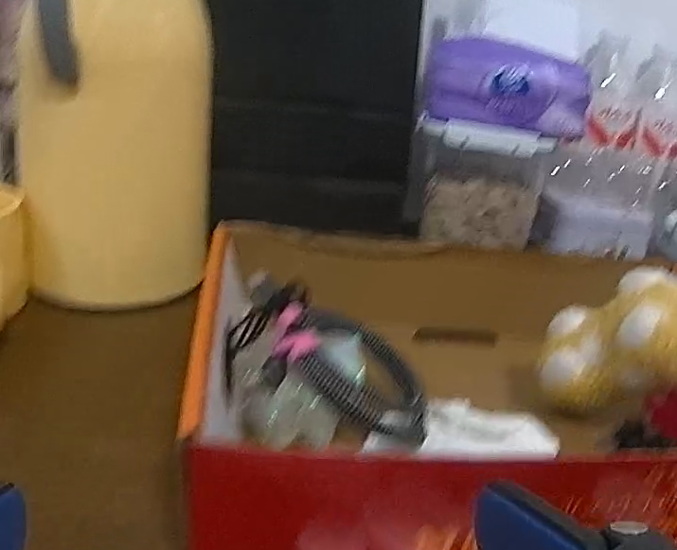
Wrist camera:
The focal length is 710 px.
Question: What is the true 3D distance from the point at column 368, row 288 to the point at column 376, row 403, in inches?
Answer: 6.0 in

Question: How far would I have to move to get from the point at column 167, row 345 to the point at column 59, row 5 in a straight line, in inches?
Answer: 8.7 in

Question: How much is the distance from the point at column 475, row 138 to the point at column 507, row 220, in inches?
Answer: 3.2 in

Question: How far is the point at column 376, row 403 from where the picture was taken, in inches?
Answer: 12.5 in

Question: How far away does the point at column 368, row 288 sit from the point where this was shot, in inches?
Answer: 18.2 in

